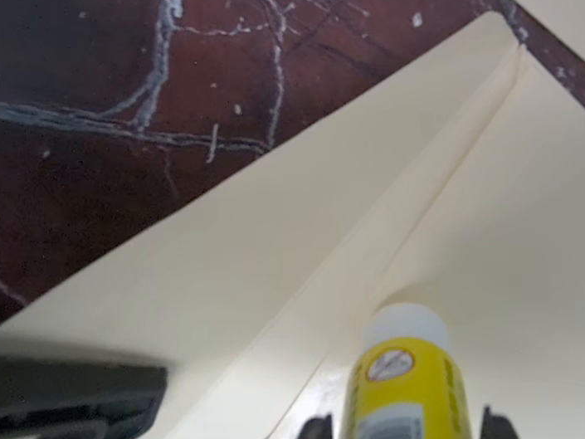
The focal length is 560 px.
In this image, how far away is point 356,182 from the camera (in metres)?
0.139

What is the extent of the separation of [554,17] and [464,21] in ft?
0.074

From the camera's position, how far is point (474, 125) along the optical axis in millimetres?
132

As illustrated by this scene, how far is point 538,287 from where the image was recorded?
13.6 cm

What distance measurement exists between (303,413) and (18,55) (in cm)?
11.0

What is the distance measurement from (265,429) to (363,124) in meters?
0.075

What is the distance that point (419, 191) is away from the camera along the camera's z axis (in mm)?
137

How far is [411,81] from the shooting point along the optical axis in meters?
0.133

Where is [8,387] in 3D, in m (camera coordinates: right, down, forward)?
(-0.047, 0.026, 0.114)

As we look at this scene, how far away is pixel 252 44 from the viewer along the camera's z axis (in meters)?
0.140

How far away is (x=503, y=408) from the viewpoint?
0.142 meters

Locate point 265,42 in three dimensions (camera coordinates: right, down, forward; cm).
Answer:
(-0.6, -4.1, 13.9)

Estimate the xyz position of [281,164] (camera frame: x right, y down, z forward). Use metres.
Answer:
(-0.002, -0.013, 0.143)

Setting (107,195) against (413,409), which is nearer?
(413,409)

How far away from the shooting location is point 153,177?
0.150m

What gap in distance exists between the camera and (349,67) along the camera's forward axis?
13.6 cm

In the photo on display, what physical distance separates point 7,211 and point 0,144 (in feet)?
0.051

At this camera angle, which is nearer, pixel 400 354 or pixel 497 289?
pixel 400 354

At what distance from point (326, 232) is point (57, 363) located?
0.060 m
